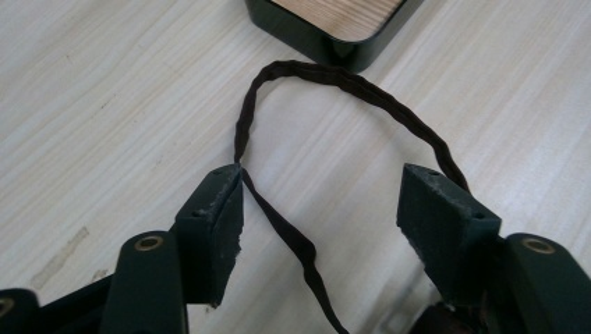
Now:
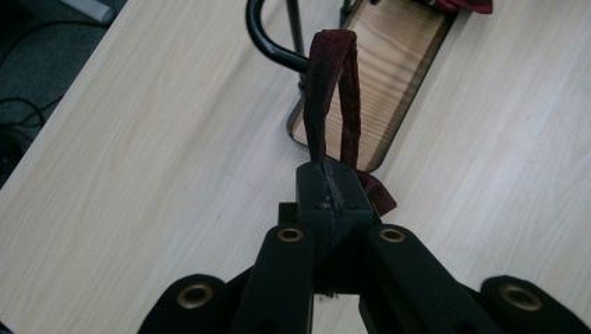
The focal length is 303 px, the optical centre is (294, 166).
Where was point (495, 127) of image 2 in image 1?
[565, 33]
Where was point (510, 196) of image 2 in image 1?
[588, 135]
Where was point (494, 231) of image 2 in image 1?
[557, 186]
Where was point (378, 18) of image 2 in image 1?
out of view
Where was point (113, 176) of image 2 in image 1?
out of view
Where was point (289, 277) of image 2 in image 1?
on the gripper
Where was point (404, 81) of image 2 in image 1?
out of view
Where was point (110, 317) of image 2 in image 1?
out of view
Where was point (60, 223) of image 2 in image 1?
out of view
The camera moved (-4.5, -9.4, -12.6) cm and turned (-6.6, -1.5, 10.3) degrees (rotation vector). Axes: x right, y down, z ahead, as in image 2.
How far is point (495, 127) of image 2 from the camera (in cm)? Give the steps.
Same point in image 1: (565, 33)
Lens distortion: small
With the camera's turn undone = (565, 33) rotated by (6.6, 1.5, -10.3) degrees = (565, -68)
Disparity in y = -68 - 127 = -195 px
Pixels from centre = -68 - 166 = -234 px
Depth = (focal length × move down - pixels from centre × move ahead) / disparity = (303 × (-9.4) - (-234) × (-12.6)) / (-195) = (-2848.2 - 2948.4) / (-195) = -5796.6 / (-195) = 29.7 cm
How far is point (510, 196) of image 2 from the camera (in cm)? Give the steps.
Same point in image 1: (588, 135)
Lens distortion: small
With the camera's turn undone = (588, 135) rotated by (6.6, 1.5, -10.3) degrees = (599, 42)
Disparity in y = 42 - 196 = -154 px
Pixels from centre = 42 - 166 = -124 px
Depth = (focal length × move down - pixels from centre × move ahead) / disparity = (303 × (-9.4) - (-124) × (-12.6)) / (-154) = (-2848.2 - 1562.4) / (-154) = -4410.6 / (-154) = 28.6 cm
